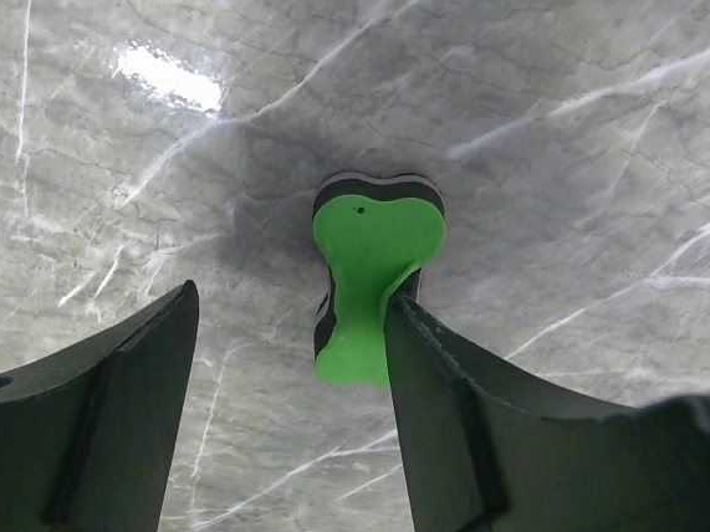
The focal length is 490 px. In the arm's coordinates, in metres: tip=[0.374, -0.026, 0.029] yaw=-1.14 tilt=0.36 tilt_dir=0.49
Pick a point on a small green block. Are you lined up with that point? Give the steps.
Small green block: pixel (372, 269)
Spot straight below the gripper: (295, 263)
Gap right in the image ≈ 0.024 m
Gap up in the image ≈ 0.013 m
Image right, in the arm's axes = (cos(yaw), sin(yaw)) = (cos(-1.14), sin(-1.14)) = (0.418, -0.909)
Image up, in the arm's axes = (-sin(yaw), cos(yaw)) = (0.909, 0.418)
Move = gap right · image right + gap up · image up = 0.024 · (0.418, -0.909) + 0.013 · (0.909, 0.418) = (0.022, -0.016) m
Target = tip + move = (0.374, -0.026) + (0.022, -0.016) = (0.396, -0.042) m
Distance to move = √(0.022² + (-0.016)²) = 0.027 m
Lined up (within 0.02 m)? 0.027 ≥ 0.02, so no
